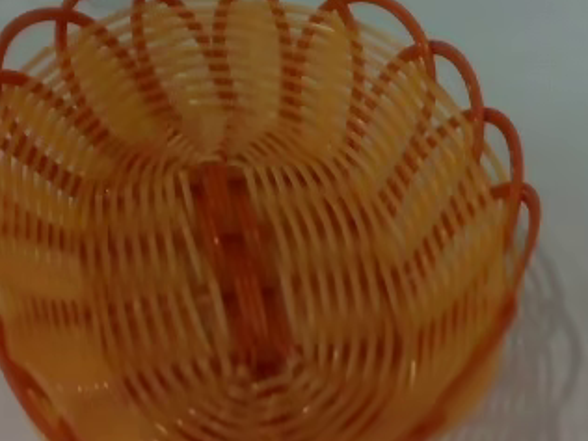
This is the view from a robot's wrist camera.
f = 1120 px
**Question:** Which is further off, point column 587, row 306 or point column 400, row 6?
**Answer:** point column 400, row 6

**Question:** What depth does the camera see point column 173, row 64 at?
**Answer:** 0.340 m

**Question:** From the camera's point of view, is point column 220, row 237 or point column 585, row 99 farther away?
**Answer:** point column 585, row 99

